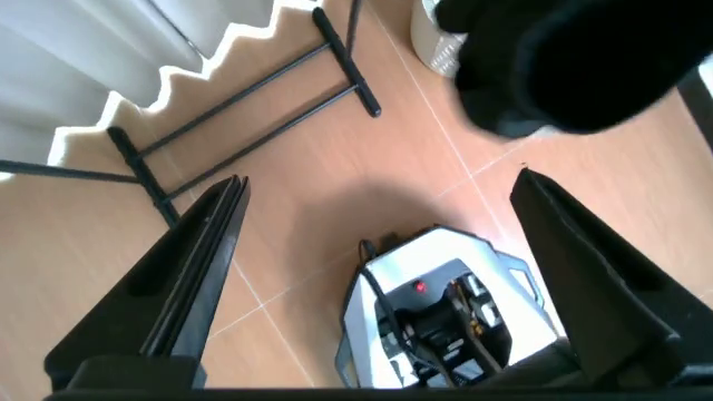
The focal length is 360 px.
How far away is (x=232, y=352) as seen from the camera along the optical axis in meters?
1.231

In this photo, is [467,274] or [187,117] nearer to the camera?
[467,274]

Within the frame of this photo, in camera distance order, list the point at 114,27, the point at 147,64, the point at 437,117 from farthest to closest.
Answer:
the point at 437,117
the point at 147,64
the point at 114,27

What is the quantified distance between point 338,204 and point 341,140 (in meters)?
0.217

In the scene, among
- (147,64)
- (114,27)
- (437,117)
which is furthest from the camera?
(437,117)

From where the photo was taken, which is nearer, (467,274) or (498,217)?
(467,274)

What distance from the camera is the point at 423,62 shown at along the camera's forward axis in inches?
48.93

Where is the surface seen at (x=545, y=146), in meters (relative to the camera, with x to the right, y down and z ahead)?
(0.690, -0.187, 1.296)

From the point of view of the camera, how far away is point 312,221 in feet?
4.079

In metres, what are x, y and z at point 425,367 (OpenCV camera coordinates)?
(0.201, 0.470, 1.006)

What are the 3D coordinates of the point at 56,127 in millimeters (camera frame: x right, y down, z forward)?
(-913, -218, 1108)

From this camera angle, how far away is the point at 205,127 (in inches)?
47.64

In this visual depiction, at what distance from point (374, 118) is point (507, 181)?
0.519 metres

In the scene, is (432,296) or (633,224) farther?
(633,224)

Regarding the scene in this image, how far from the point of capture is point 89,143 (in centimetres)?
117.8

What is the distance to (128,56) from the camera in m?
0.978

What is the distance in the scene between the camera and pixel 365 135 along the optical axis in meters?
1.250

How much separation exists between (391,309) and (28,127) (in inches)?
45.19

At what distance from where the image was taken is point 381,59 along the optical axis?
4.095 feet

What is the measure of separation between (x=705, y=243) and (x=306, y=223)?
147.3cm

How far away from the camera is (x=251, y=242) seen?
1.230 m

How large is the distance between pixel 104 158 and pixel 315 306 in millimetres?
855

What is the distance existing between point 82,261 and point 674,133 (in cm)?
213.5
